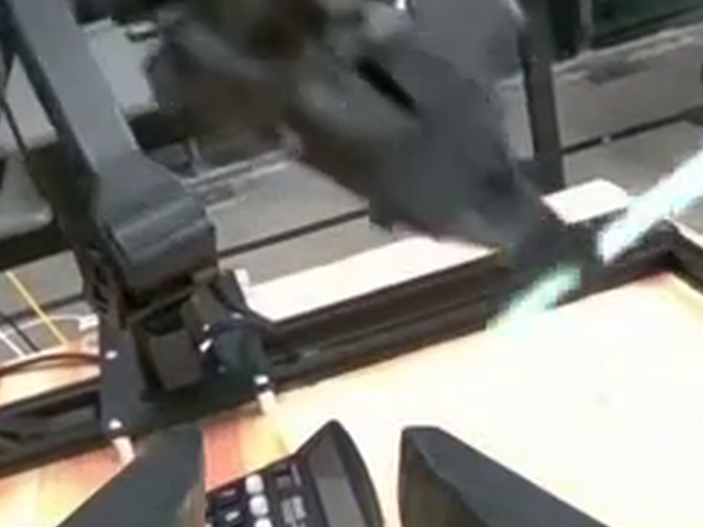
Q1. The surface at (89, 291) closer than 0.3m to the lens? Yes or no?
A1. No

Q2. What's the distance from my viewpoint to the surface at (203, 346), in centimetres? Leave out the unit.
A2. 66.9

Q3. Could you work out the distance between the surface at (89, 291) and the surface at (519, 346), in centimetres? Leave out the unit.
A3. 30.3

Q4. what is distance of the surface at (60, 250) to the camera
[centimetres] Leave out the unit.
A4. 99.7

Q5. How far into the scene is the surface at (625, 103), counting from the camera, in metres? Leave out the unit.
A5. 3.437

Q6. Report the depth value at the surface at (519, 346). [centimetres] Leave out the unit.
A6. 67.5

